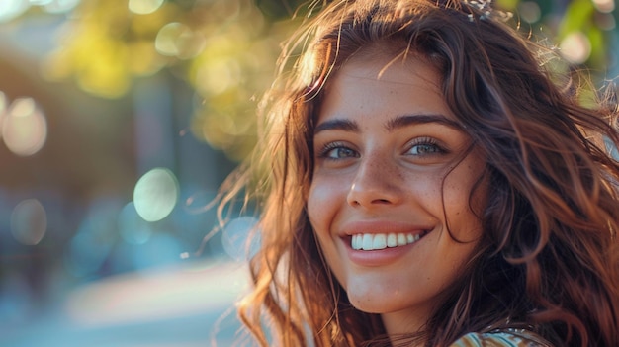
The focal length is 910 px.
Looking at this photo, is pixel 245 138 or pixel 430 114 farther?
pixel 245 138

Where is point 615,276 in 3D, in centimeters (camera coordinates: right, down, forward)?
(71, 24, 210)

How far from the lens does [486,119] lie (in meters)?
2.11

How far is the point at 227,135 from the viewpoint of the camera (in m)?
5.68

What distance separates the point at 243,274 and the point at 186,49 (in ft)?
4.09

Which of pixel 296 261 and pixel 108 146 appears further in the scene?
pixel 108 146

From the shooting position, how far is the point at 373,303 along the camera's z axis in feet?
7.11

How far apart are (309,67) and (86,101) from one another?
2141 cm

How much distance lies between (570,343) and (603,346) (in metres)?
0.09

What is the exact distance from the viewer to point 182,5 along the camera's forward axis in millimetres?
4363

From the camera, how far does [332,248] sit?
7.75 feet

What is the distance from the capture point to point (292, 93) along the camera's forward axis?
8.36 ft

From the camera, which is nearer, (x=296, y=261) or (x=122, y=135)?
(x=296, y=261)

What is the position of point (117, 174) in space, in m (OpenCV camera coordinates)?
(-5.14, 0.03, 24.22)

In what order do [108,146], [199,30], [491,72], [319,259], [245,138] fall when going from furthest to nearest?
1. [108,146]
2. [245,138]
3. [199,30]
4. [319,259]
5. [491,72]

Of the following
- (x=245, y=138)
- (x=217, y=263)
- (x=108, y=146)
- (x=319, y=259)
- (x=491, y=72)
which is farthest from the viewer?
(x=108, y=146)

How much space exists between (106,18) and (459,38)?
2.51 m

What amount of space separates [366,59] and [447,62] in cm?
22

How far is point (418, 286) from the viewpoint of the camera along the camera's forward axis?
214 cm

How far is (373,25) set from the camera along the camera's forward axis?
2361mm

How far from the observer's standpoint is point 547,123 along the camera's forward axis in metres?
2.17

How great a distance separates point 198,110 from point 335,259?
3736 millimetres

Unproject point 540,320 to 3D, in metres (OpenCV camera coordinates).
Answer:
(0.49, 0.31, 1.93)
